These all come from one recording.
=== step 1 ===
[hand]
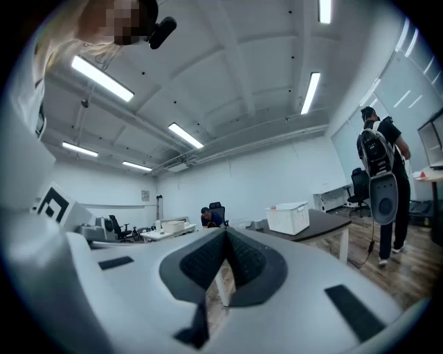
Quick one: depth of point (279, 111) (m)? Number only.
3.12
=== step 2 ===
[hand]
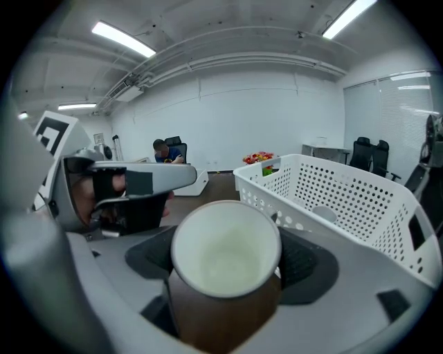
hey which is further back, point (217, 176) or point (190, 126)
point (190, 126)
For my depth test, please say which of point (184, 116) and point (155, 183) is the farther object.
point (184, 116)
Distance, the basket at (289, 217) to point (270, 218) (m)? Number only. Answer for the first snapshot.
0.22
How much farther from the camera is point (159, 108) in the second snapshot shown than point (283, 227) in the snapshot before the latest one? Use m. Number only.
1.69
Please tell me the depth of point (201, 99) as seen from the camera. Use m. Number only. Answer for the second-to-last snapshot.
2.35
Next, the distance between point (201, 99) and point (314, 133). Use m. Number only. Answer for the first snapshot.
3.93
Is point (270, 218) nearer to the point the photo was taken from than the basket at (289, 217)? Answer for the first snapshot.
No
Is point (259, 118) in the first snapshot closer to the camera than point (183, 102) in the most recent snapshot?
No
